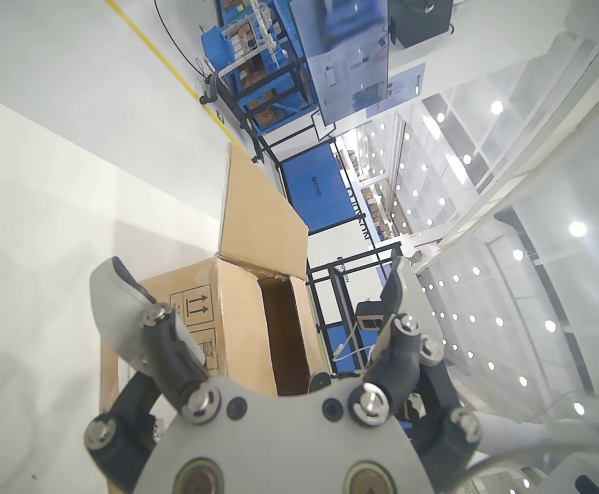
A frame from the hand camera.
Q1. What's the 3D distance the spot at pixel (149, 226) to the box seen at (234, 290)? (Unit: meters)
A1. 0.22 m

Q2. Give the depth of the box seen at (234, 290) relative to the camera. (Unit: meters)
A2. 0.20 m

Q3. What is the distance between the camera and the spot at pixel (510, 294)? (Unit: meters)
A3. 4.21 m

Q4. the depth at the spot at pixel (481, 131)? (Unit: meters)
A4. 3.79 m

